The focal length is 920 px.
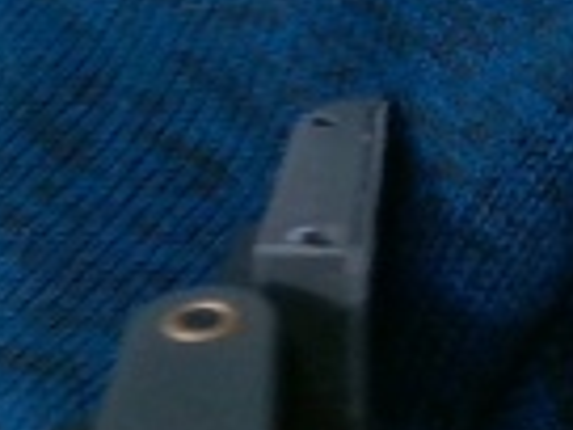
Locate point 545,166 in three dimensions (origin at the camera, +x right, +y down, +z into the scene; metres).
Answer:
(0.023, -0.004, 0.078)

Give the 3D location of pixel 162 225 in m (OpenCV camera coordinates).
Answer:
(-0.013, 0.001, 0.105)

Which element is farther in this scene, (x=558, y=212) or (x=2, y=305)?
(x=2, y=305)

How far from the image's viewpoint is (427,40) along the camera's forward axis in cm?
9.0

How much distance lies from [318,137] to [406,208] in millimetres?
11

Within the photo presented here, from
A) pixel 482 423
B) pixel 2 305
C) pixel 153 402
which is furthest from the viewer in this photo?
pixel 2 305

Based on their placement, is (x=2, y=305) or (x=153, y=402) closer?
(x=153, y=402)

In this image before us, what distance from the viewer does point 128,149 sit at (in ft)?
0.37

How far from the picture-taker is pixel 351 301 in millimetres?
70

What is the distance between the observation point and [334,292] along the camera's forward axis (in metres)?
0.07

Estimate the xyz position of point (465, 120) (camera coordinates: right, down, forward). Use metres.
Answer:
(0.017, -0.009, 0.085)

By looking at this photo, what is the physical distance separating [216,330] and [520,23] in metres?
0.04

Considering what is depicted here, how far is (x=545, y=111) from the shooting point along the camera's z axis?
7.9cm

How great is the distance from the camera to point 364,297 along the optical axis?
0.07 m

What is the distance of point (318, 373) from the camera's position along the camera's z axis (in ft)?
0.23

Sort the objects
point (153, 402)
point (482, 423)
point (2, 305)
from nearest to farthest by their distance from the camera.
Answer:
point (153, 402) < point (482, 423) < point (2, 305)

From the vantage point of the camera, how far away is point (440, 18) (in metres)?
0.09

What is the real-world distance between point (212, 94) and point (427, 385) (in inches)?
1.78

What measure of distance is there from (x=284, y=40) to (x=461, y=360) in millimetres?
43

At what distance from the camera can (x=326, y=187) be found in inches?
3.12

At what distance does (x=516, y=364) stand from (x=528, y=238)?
0.042ft

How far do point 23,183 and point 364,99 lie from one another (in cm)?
4.5
